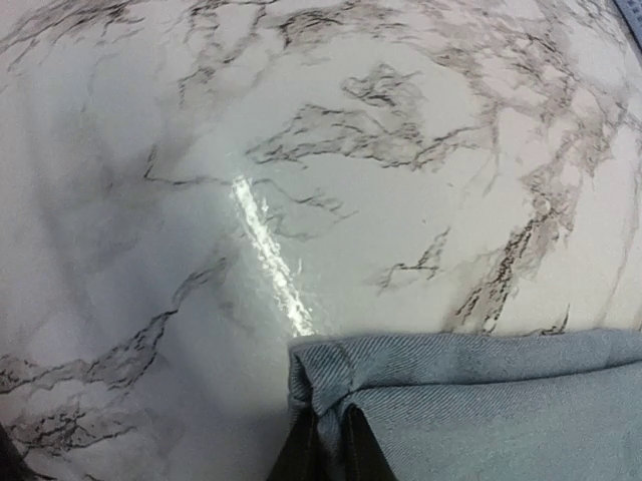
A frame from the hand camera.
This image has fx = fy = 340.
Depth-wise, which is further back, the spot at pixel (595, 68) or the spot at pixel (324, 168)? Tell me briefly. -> It would be the spot at pixel (595, 68).
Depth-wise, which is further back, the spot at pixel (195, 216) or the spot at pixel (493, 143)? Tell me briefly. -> It would be the spot at pixel (493, 143).
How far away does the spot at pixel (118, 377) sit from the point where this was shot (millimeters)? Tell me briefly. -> About 84 millimeters from the camera.
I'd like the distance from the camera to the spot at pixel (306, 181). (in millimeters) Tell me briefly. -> 104 millimeters from the camera.
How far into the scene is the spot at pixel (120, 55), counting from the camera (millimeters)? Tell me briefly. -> It's about 86 millimeters away.
